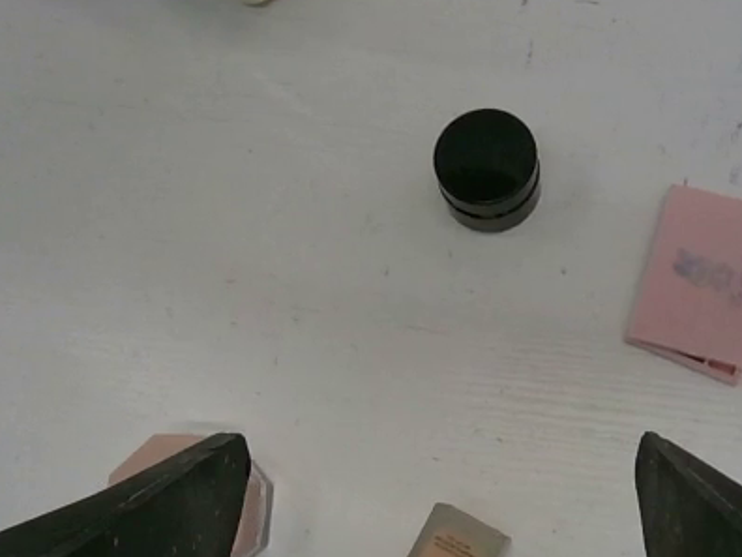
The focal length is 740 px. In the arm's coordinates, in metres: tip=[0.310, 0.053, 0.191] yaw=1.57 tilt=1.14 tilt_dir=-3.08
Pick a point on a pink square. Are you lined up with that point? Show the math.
Pink square: pixel (722, 248)
Where the gripper would land if lowered vertically: (508, 510)
Offset right in the picture ≈ 0.094 m
Offset up in the picture ≈ 0.111 m
Picture right, in the arm's axes = (cos(yaw), sin(yaw)) = (cos(1.57), sin(1.57)) = (0.001, 1.000)
Picture up, in the arm's axes = (-sin(yaw), cos(yaw)) = (-1.000, 0.001)
Move = offset right · picture right + offset up · picture up = 0.094 · (0.001, 1.000) + 0.111 · (-1.000, 0.001) = (-0.111, 0.094) m
New position = tip + move = (0.310, 0.053) + (-0.111, 0.094) = (0.199, 0.147) m
Length of the move = √((-0.111)² + 0.094²) = 0.145 m
Lined up (within 0.02 m)? 0.145 ≥ 0.02, so no
